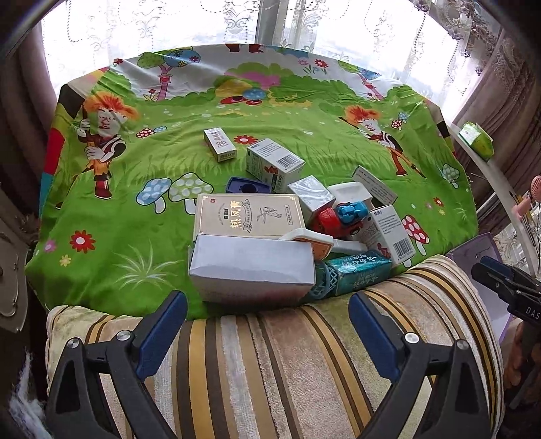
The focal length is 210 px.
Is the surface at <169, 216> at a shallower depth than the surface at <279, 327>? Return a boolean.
False
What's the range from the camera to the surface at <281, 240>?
15.3 centimeters.
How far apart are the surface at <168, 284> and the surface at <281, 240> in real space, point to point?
11.9 centimeters.
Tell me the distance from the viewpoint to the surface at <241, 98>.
41.0 centimeters.
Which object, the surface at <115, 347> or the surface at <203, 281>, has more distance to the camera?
The surface at <203, 281>.
